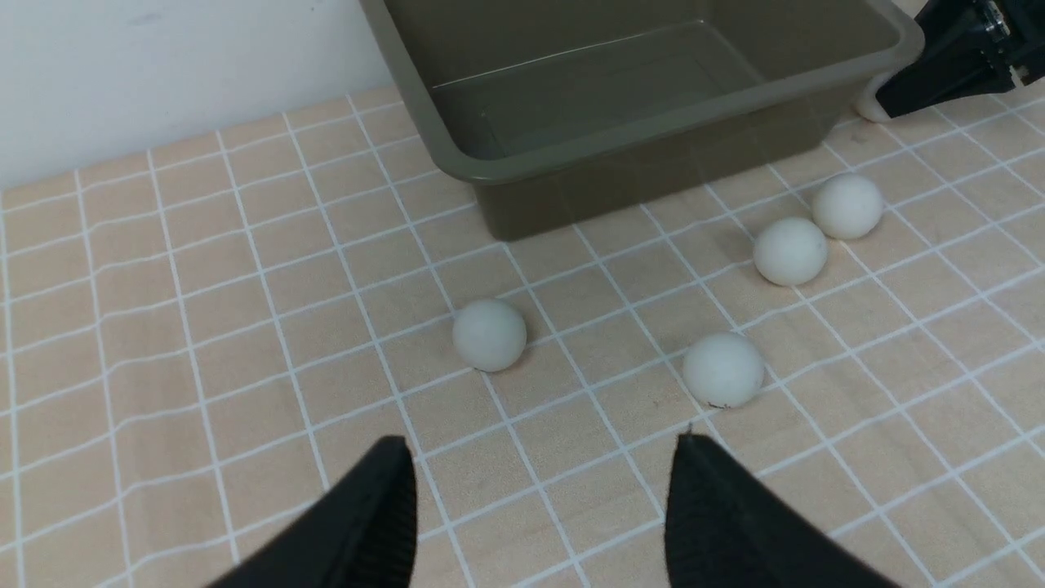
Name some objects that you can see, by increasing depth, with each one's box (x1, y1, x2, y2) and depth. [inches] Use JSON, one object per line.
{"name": "white ball", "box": [683, 332, 765, 408], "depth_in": 14.4}
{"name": "white ball", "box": [452, 299, 527, 372], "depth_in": 15.0}
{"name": "white ball", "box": [754, 217, 828, 287], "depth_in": 16.3}
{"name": "white ball", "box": [812, 173, 885, 239], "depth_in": 17.2}
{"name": "dark green plastic bin", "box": [361, 0, 923, 240], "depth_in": 21.1}

